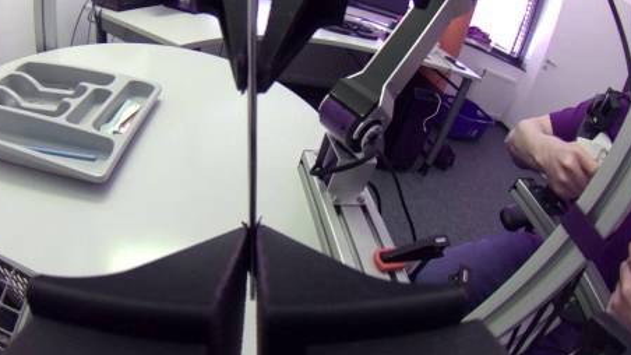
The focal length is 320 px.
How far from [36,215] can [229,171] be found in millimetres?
293

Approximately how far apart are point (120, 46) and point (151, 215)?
644 millimetres

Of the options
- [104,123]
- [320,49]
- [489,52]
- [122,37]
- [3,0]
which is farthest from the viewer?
[489,52]

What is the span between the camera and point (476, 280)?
63.4cm

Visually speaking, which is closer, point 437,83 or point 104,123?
point 104,123

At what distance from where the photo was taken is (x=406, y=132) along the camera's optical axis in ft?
5.707

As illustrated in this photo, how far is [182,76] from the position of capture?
66.2cm

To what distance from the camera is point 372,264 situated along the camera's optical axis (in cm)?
36.3

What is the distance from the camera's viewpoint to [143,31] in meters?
0.873

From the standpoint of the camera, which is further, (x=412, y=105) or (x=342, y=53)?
(x=342, y=53)

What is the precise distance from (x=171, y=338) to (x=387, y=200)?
1.753 m

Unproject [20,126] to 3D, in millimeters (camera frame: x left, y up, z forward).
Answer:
(479, 74, 346)

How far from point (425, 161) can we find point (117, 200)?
1921mm

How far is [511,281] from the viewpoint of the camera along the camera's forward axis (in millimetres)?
182

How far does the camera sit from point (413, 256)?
37.1cm

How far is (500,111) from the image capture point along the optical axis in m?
3.250

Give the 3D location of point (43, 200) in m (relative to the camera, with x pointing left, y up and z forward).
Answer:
(0.355, -0.041, 0.306)

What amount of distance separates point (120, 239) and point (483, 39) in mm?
3263

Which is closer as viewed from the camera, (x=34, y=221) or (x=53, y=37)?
(x=34, y=221)

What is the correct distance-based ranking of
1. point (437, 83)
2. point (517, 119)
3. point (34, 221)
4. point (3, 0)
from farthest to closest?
point (517, 119) > point (437, 83) > point (3, 0) > point (34, 221)

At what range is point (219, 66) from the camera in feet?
2.473

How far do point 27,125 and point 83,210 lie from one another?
210mm

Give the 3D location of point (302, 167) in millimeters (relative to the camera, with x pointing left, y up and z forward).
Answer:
(21, 16, 501)
